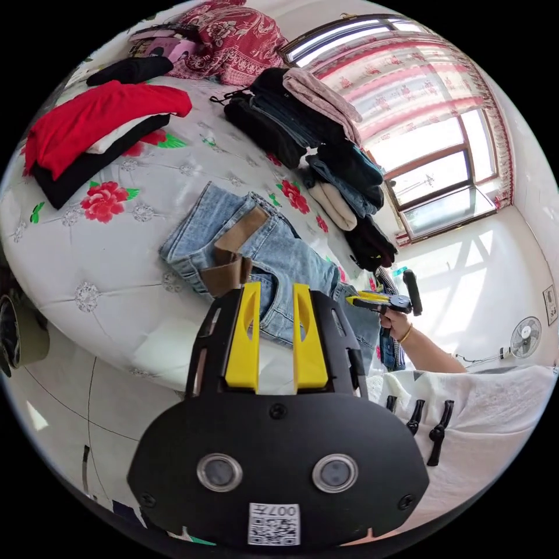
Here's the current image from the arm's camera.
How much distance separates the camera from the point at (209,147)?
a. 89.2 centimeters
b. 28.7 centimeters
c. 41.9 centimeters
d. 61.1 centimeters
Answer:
b. 28.7 centimeters
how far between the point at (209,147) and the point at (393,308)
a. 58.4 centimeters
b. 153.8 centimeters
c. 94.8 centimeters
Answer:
a. 58.4 centimeters
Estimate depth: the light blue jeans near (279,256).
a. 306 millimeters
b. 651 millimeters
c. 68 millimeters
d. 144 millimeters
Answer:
a. 306 millimeters
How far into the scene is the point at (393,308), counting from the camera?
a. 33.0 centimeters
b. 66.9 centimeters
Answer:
a. 33.0 centimeters
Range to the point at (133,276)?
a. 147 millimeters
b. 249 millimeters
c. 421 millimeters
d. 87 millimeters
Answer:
a. 147 millimeters
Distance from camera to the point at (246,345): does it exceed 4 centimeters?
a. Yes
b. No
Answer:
a. Yes
